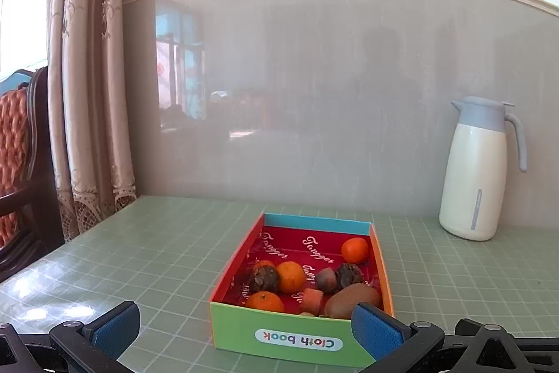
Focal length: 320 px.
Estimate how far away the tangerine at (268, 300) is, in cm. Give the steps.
Actual size ≈ 3.6 cm
Edges: (248, 298), (283, 303)
Apparent size = √((283 - 248)² + (303 - 298)²) = 35 px
Distance = focal length · actual size / apparent size = 320 · 3.6 / 35 = 32.9 cm
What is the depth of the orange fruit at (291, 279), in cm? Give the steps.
Actual size ≈ 3.8 cm
Edges: (289, 261), (294, 292)
Apparent size = √((294 - 289)² + (292 - 261)²) = 31 px
Distance = focal length · actual size / apparent size = 320 · 3.8 / 31 = 39.2 cm
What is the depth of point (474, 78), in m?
0.50
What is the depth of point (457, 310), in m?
0.33
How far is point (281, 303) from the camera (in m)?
0.32
